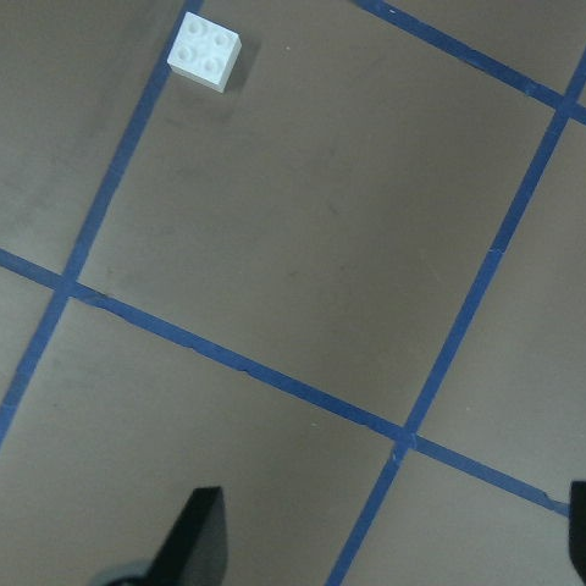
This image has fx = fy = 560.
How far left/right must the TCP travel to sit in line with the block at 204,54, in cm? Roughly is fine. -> left by 10 centimetres
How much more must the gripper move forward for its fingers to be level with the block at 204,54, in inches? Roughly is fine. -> 7 inches
